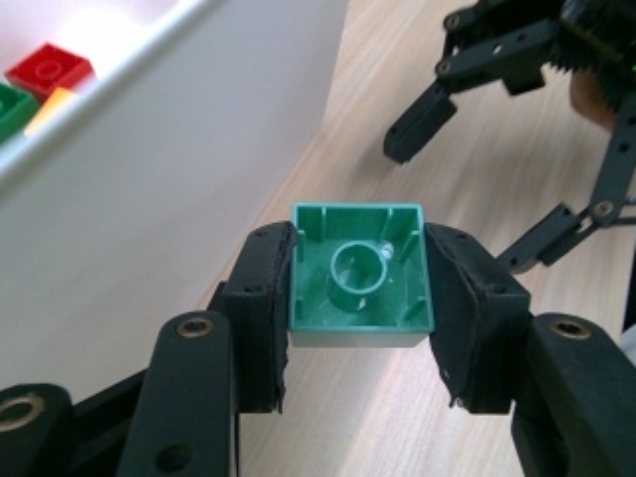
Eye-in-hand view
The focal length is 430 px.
Identify the one closer to the camera: the surface at 279,442 or the teal block @ 358,275. The teal block @ 358,275.
Identify the one closer to the camera: the surface at 408,372 or the surface at 158,251. The surface at 158,251.
Identify the one closer to the camera: the surface at 382,92 or the surface at 58,154. The surface at 58,154.
Identify the one closer to the camera: the surface at 388,283 or the surface at 505,317. The surface at 505,317.
Kindly provide the distance between the surface at 388,283 and the teal block @ 358,275. 0.8 cm.
Tell me the distance between the surface at 279,442 and the surface at 408,372. 6.7 cm.
